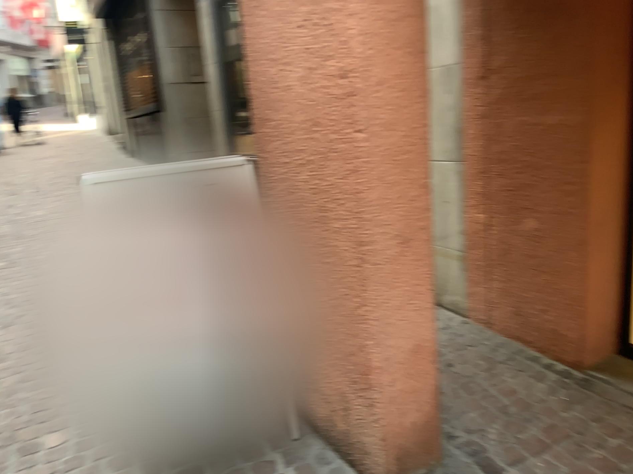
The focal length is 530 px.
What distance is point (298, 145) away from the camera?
5.84 ft

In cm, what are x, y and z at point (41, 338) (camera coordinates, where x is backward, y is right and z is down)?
(-322, -167, 62)

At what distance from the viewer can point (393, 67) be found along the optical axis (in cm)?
162

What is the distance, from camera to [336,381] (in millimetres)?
1894

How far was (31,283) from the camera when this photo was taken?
417 centimetres

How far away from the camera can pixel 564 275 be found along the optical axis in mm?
2435

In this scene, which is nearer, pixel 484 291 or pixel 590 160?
pixel 590 160

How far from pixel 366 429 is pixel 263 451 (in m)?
0.50

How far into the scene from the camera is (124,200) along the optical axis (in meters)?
1.96

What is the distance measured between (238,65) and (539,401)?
1864 mm

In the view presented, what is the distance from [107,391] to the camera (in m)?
2.59

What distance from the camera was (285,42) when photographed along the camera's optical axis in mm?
1719

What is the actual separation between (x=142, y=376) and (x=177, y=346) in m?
0.16

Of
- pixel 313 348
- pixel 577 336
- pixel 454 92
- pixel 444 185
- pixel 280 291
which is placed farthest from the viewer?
pixel 444 185

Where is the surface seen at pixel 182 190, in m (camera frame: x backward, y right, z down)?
(-2.05, -0.52, -0.18)

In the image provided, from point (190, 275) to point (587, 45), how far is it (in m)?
1.88

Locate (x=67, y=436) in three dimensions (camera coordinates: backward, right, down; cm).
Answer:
(-228, -107, 86)

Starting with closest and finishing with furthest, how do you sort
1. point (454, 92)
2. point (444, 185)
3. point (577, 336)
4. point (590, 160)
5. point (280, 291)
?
point (280, 291), point (590, 160), point (577, 336), point (454, 92), point (444, 185)

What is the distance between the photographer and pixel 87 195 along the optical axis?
1933mm

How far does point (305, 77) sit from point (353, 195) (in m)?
0.40

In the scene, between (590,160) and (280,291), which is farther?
(590,160)

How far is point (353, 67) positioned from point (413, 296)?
2.61ft

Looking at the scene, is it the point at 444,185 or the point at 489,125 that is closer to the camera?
the point at 489,125
